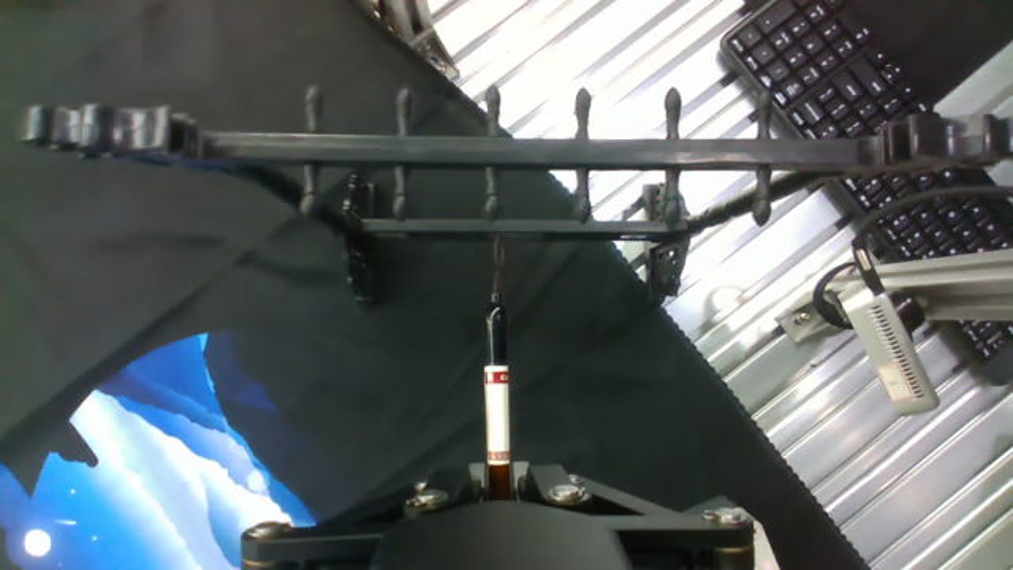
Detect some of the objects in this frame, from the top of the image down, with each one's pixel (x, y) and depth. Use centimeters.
black keyboard: [825, 73]; 62.0 cm
black metal rack: [288, 165]; 27.9 cm
black cloth: [105, 265]; 61.2 cm
blue screen: [173, 485]; 60.3 cm
metal aluminum profile: [934, 490]; 61.8 cm

